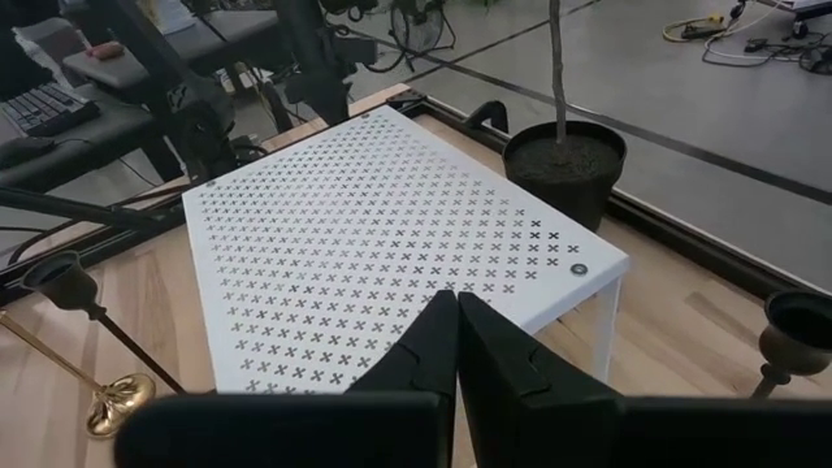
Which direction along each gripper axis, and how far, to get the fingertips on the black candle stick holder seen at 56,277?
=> 8.9 inches to the left / 2.2 inches down / 5.1 inches forward.
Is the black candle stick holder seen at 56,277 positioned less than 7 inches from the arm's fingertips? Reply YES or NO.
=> NO.
